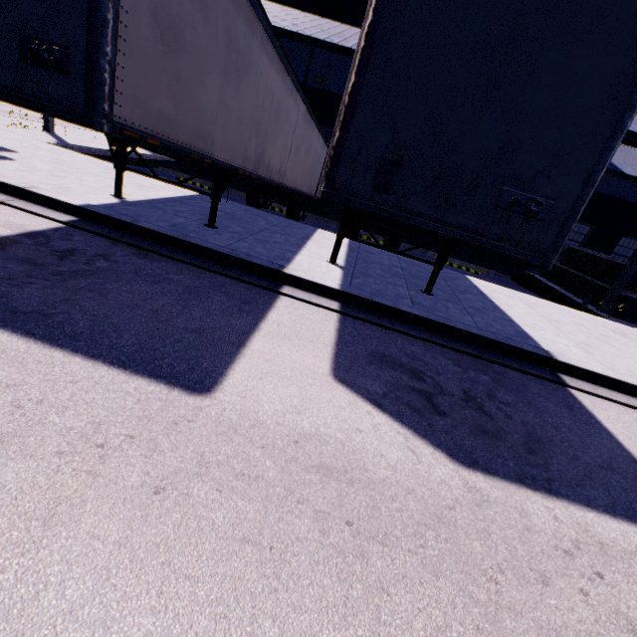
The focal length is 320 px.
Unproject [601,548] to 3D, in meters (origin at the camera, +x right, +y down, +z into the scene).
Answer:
(2.31, 1.88, 2.60)

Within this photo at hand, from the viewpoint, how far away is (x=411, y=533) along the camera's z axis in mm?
2264

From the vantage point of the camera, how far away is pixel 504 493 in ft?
9.33

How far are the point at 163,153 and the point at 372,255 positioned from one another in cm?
562

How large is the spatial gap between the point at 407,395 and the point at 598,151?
305 centimetres

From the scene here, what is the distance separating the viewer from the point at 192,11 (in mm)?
4078

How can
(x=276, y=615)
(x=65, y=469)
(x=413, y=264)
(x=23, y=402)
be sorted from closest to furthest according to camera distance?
1. (x=276, y=615)
2. (x=65, y=469)
3. (x=23, y=402)
4. (x=413, y=264)

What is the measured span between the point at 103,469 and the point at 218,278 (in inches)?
145

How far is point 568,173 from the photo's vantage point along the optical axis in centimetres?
308

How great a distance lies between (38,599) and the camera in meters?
1.48

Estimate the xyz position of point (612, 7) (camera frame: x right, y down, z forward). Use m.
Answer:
(2.47, -2.61, 2.68)

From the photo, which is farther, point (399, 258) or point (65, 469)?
point (399, 258)

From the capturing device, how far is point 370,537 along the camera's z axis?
85.0 inches

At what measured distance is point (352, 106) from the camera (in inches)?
124

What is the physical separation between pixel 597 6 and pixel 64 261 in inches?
252

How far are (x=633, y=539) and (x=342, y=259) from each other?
6383mm

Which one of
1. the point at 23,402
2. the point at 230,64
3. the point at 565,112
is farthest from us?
the point at 230,64

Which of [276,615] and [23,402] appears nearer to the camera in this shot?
[276,615]

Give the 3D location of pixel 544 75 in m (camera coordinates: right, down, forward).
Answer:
(2.04, -2.19, 2.87)

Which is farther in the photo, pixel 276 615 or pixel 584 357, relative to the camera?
pixel 584 357

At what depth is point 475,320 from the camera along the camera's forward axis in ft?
20.5

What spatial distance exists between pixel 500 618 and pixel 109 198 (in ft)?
28.5

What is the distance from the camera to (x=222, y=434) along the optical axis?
2.58 m
